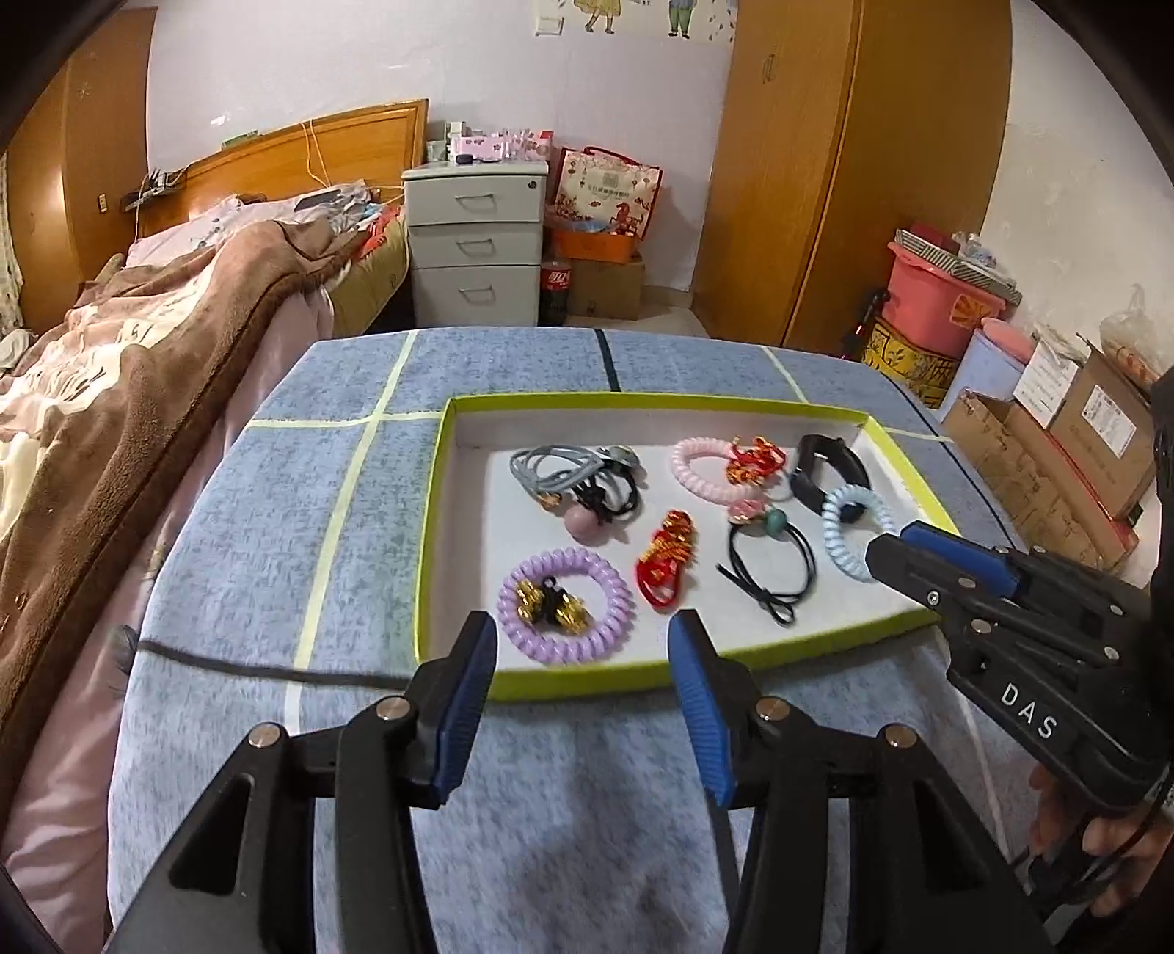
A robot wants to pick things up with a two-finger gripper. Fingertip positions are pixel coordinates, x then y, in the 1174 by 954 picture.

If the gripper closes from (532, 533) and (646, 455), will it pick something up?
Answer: Yes

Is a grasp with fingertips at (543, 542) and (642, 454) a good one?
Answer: Yes

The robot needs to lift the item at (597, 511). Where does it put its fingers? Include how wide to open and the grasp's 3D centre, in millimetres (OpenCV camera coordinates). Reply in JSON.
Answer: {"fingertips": [[528, 530], [642, 452]], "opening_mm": 84, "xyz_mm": [6, -9, 227]}

